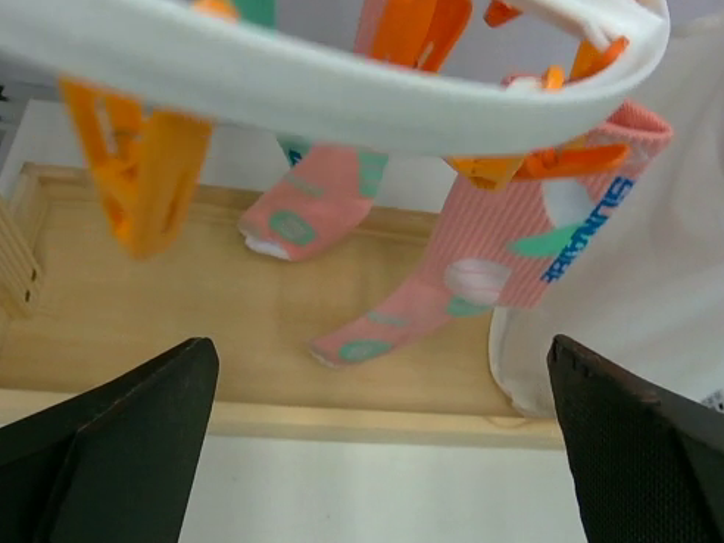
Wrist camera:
the camera and point 102,315 less than 30 centimetres apart? -> no
Depth estimate for point 255,275, please. [centimeters] Digits only. -> 59.1
How far is point 615,478 to point 417,511? [centimeters] Digits only. -> 44.5
So how far away from us is point 615,478 in this picture? [centimeters] Digits only. -> 10.4
What distance is point 424,478 from the camera at? [centimeters] Digits only. -> 52.8
how far away is point 211,177 from the camera in this shot
[centimeters] Digits only. -> 64.8
Estimate how far from the lens point 267,424 is. [centimeters] Digits only. -> 48.1
